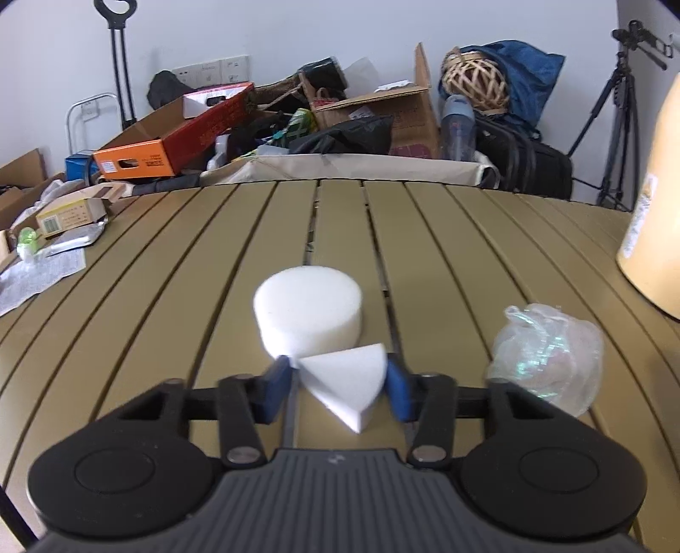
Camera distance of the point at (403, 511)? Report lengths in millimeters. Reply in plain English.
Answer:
The distance between the lens and the point at (403, 511) is 44 mm.
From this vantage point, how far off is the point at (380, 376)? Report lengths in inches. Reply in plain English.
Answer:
The range from the camera to the point at (380, 376) is 5.4 in.
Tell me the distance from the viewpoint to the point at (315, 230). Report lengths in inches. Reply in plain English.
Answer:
Seen from the camera, the point at (315, 230) lies at a depth of 12.1 in.
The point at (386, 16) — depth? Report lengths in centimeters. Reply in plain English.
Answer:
The z-distance from the camera to the point at (386, 16) is 67.7 cm.
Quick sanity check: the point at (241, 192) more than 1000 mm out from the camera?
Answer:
no
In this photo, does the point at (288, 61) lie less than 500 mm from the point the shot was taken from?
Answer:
no
